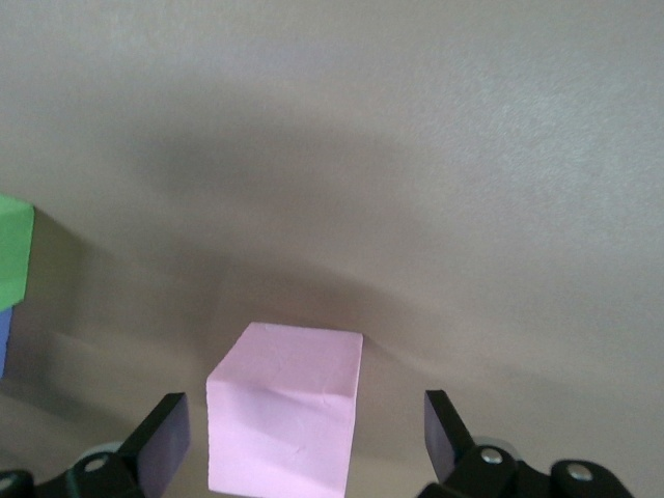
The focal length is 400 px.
Question: Find the pink block and give the pixel.
Answer: (285,420)

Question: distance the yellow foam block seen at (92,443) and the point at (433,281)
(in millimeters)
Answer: The camera can't see the yellow foam block from here.

